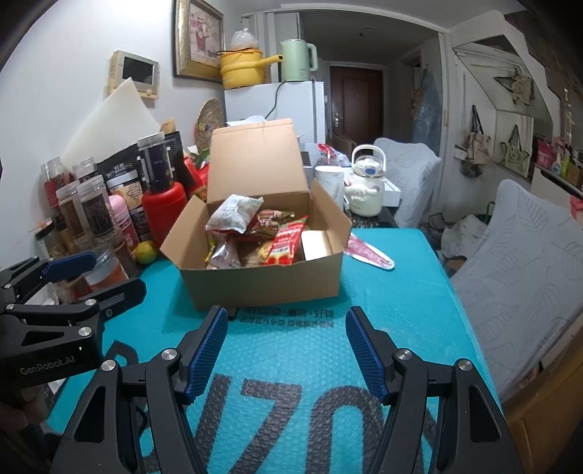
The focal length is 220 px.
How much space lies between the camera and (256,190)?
483mm

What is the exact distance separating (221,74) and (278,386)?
1.274m

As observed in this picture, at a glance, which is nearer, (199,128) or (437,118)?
(199,128)

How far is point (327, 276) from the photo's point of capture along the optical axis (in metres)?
0.320

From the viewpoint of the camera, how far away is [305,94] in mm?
901

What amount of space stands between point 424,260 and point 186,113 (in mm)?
1016

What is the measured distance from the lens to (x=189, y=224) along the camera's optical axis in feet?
1.236

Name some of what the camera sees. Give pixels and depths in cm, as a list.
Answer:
- white kettle-shaped bottle (366,190): 52.9 cm
- white printed packet (233,217): 38.6 cm
- red-and-white packet (368,253): 42.3 cm
- open cardboard box (266,284): 30.9 cm
- red packet (286,243): 37.6 cm

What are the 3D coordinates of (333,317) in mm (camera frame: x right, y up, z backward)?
(68, -100, -313)

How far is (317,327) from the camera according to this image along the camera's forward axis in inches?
11.81

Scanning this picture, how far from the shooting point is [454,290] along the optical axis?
1.010 ft

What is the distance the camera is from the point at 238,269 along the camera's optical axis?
0.941ft

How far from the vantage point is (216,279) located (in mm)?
296

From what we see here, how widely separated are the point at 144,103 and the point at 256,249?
2.112 feet

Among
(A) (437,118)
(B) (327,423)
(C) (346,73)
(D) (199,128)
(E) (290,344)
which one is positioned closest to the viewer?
(B) (327,423)

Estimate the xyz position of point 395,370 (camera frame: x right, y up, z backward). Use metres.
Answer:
(0.044, -0.049, -0.073)

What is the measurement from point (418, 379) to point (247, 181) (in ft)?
1.616
